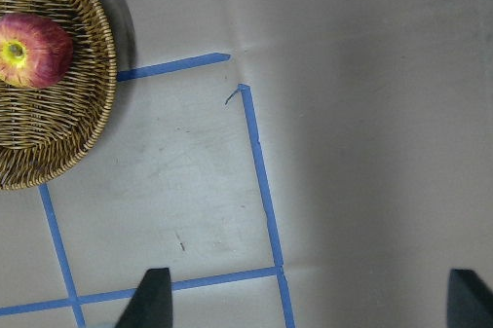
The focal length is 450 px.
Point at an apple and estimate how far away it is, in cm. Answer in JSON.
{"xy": [27, 51], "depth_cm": 40.7}
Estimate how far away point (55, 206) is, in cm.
49.1
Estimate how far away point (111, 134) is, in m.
0.47
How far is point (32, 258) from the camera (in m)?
0.50
